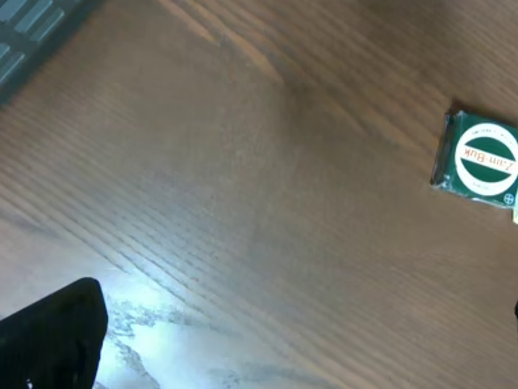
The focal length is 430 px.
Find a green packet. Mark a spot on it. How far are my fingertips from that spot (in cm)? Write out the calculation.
Where the fingertips would meet: at (303, 304), depth ≈ 9.5 cm
Green packet: at (481, 153), depth ≈ 33.0 cm
Forward = object depth − fingertip depth = 33.0 − 9.5 = 23.5 cm
Right of the fingertips ≈ 13.5 cm
Down from the fingertips ≈ -3.3 cm
Distance = √(forward² + right² + down²) = √(23.5² + 13.5² + (-3.3)²) = 27.3 cm
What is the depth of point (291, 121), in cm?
33.7
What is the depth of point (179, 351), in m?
0.31
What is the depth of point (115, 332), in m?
0.30
